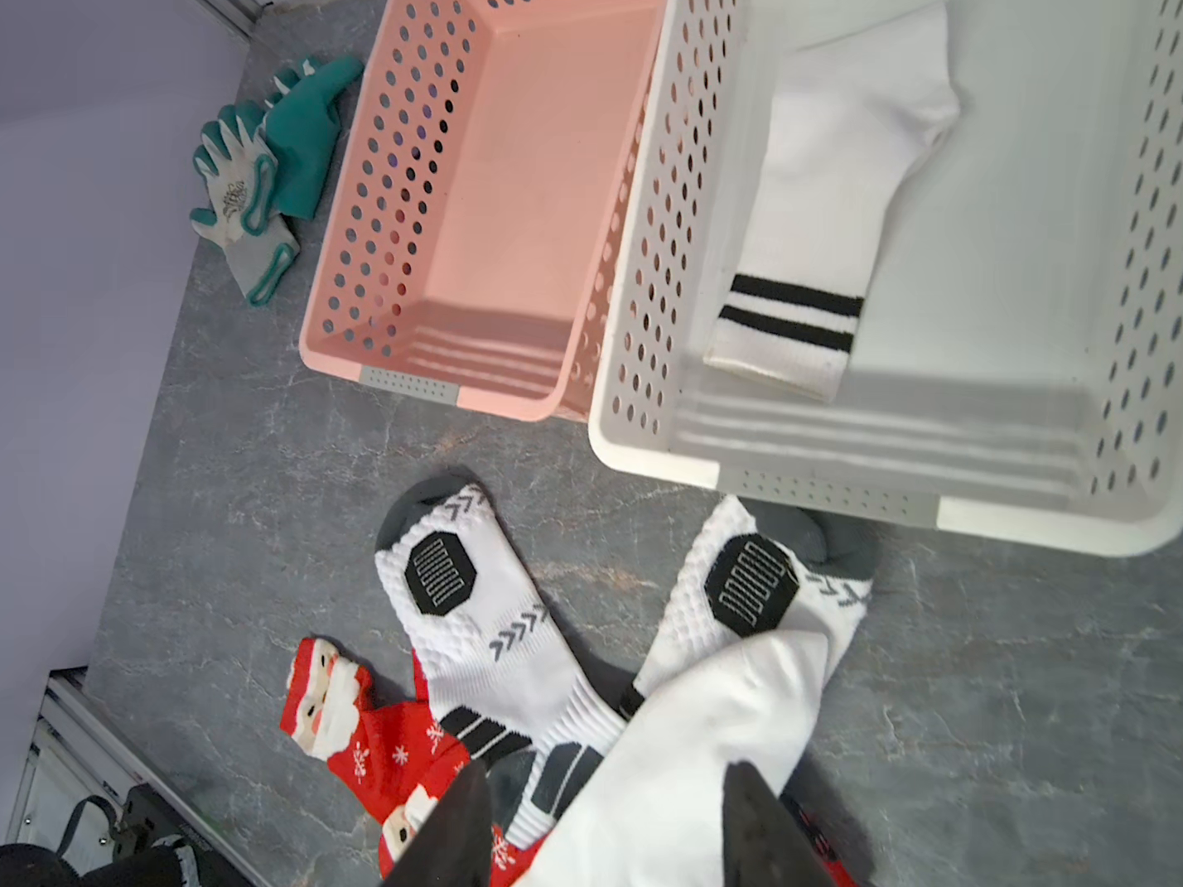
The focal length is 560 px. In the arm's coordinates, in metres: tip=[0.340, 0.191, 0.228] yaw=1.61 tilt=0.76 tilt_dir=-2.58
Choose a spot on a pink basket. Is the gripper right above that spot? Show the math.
Pink basket: at (484, 183)
Going straight down, the gripper lands at: (773, 666)
Gap right in the picture ~ -0.197 m
Gap up in the picture ~ 0.308 m
Picture right, in the arm's axes = (cos(yaw), sin(yaw)) = (cos(1.61), sin(1.61)) = (-0.039, 0.999)
Picture up, in the arm's axes = (-sin(yaw), cos(yaw)) = (-0.999, -0.039)
Move = gap right * picture right + gap up * picture up = -0.197 * (-0.039, 0.999) + 0.308 * (-0.999, -0.039) = (-0.300, -0.209) m
Goal = tip + move = (0.340, 0.191) + (-0.300, -0.209) = (0.040, -0.018) m
Distance to move = sqrt((-0.300)**2 + (-0.209)**2) = 0.366 m
Lined up (within 0.02 m)? 0.366 >= 0.02, so no
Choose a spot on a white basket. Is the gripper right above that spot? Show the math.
White basket: at (1014, 421)
Going straight down, the gripper lands at: (773, 666)
Gap right in the picture ~ 0.107 m
Gap up in the picture ~ 0.105 m
Picture right, in the arm's axes = (cos(yaw), sin(yaw)) = (cos(1.61), sin(1.61)) = (-0.039, 0.999)
Picture up, in the arm's axes = (-sin(yaw), cos(yaw)) = (-0.999, -0.039)
Move = gap right * picture right + gap up * picture up = 0.107 * (-0.039, 0.999) + 0.105 * (-0.999, -0.039) = (-0.109, 0.103) m
Goal = tip + move = (0.340, 0.191) + (-0.109, 0.103) = (0.231, 0.294) m
Distance to move = sqrt((-0.109)**2 + 0.103**2) = 0.150 m
Lined up (within 0.02 m)? 0.150 >= 0.02, so no
